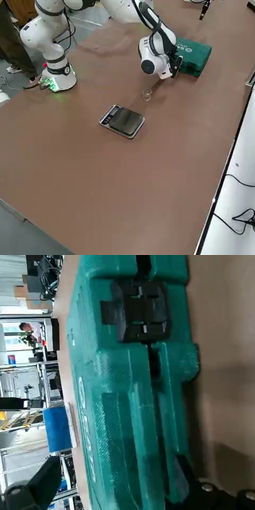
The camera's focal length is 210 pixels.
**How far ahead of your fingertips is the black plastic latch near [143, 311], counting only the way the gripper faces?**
~14 millimeters.

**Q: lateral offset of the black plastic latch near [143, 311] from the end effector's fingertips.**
Right: 18 millimeters.

